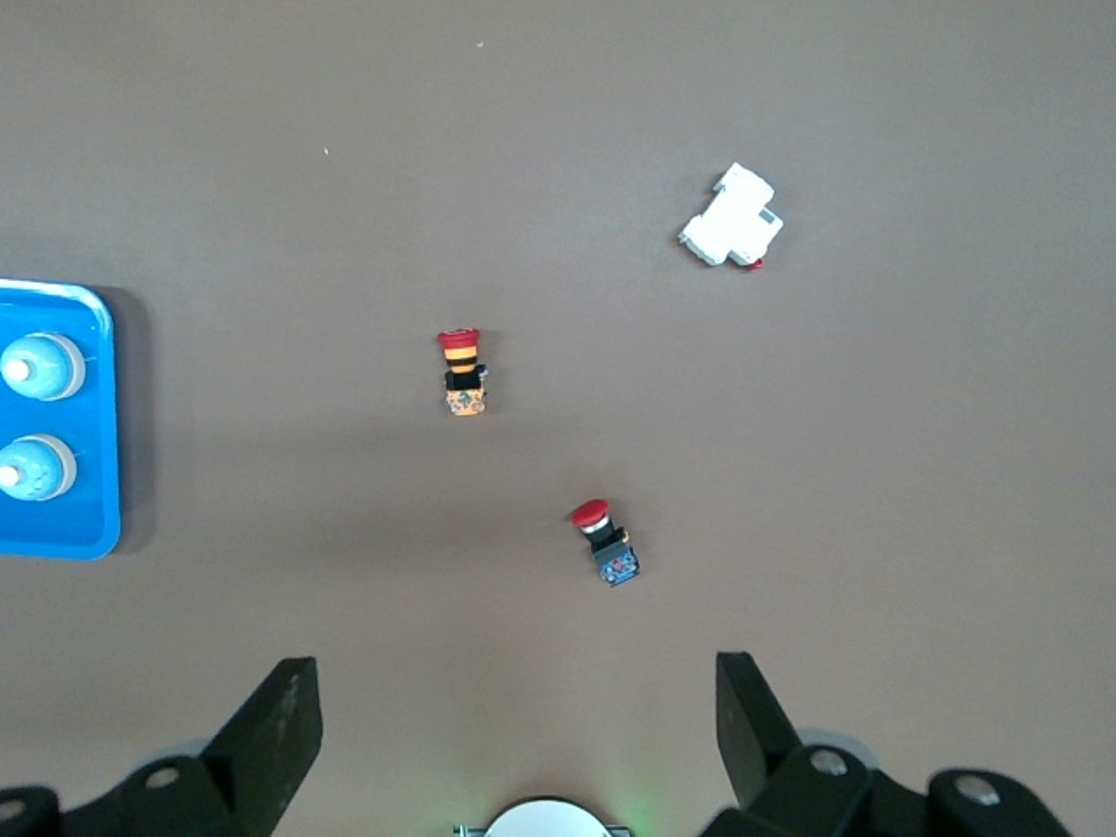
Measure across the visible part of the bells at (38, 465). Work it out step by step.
Actual size ≈ 6.1 cm
Edge pixels: (38, 436), (38, 501)
Apparent size = 501 − 436 = 65 px
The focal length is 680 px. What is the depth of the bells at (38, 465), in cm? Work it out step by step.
Depth = focal length × actual size / apparent size = 680 × 6.1 / 65 = 63.8 cm
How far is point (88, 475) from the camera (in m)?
0.66
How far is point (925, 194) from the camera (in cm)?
60.6
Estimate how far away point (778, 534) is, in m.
0.66
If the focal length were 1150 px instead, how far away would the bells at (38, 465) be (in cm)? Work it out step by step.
Depth = focal length × actual size / apparent size = 1150 × 6.1 / 65 = 107.9 cm
